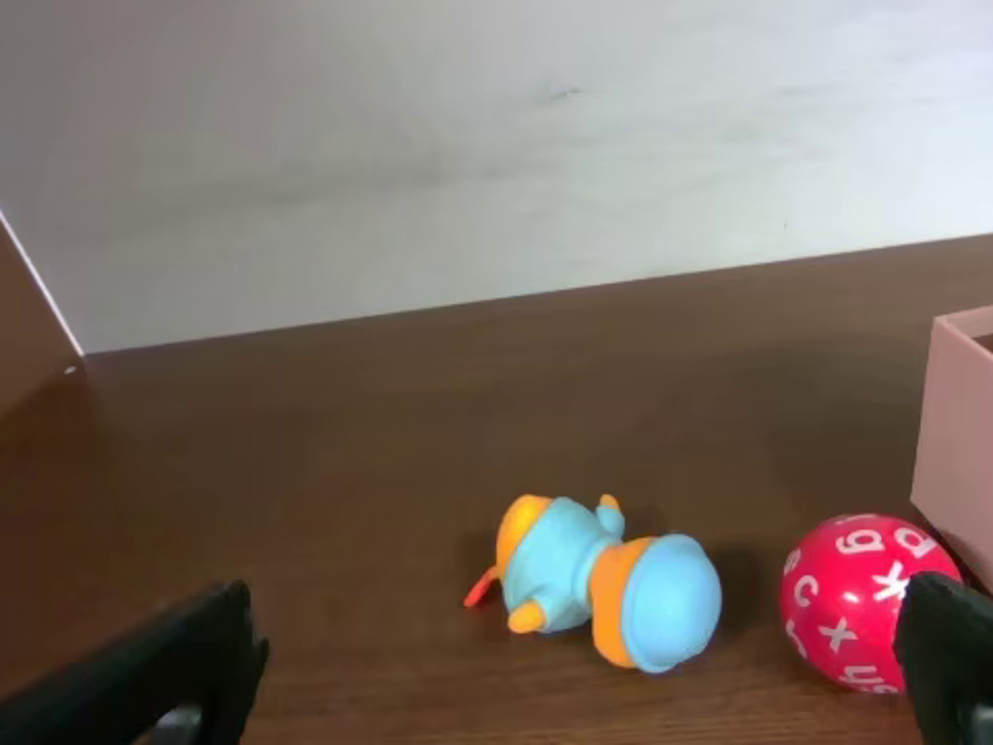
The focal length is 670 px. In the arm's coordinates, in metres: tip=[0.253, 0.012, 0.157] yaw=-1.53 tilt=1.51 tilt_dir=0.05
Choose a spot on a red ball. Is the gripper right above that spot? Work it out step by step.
Red ball: pixel (853, 565)
Where the gripper would land: below the picture
Error right in the picture ≈ 0.079 m
Error up in the picture ≈ 0.106 m
Picture right, in the arm's axes = (cos(yaw), sin(yaw)) = (cos(-1.53), sin(-1.53)) = (0.041, -0.999)
Picture up, in the arm's axes = (-sin(yaw), cos(yaw)) = (0.999, 0.041)
Move = error right × picture right + error up × picture up = 0.079 × (0.041, -0.999) + 0.106 × (0.999, 0.041) = (0.109, -0.075) m
New position = tip + move = (0.253, 0.012) + (0.109, -0.075) = (0.362, -0.063) m
Length of the move = √(0.109² + (-0.075)²) = 0.132 m
Lined up (within 0.02 m)? 0.132 ≥ 0.02, so no
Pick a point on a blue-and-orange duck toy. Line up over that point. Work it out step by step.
Blue-and-orange duck toy: pixel (640, 586)
Where the gripper would land: below the picture
Error right in the picture ≈ 0.004 m
Error up in the picture ≈ 0.114 m
Picture right, in the arm's axes = (cos(yaw), sin(yaw)) = (cos(-1.53), sin(-1.53)) = (0.041, -0.999)
Picture up, in the arm's axes = (-sin(yaw), cos(yaw)) = (0.999, 0.041)
Move = error right × picture right + error up × picture up = 0.004 × (0.041, -0.999) + 0.114 × (0.999, 0.041) = (0.114, 0.001) m
New position = tip + move = (0.253, 0.012) + (0.114, 0.001) = (0.367, 0.013) m
Length of the move = √(0.114² + 0.001²) = 0.114 m
Lined up before the move (within 0.02 m)? 0.114 ≥ 0.02, so no
